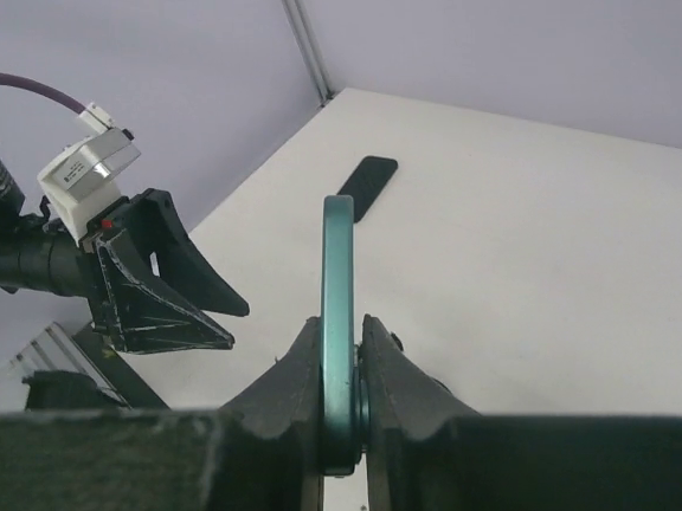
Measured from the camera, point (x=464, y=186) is 71.9 cm away.
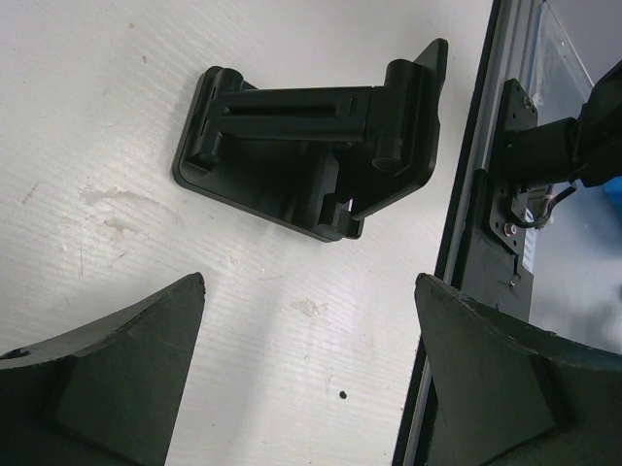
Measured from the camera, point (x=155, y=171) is 18.8 cm away.
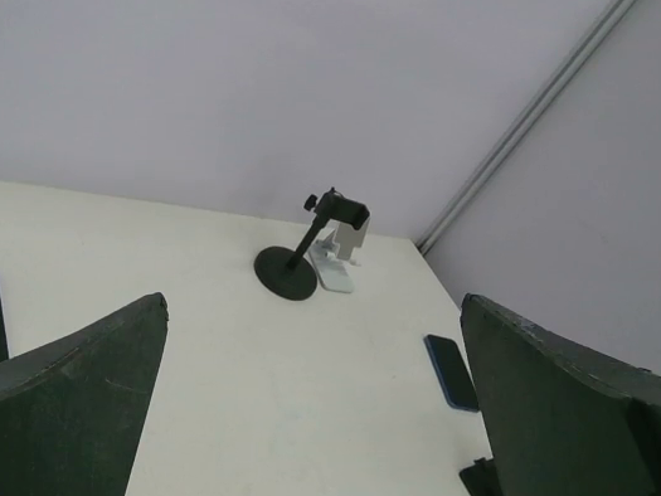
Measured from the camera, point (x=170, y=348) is 60.6 cm away.
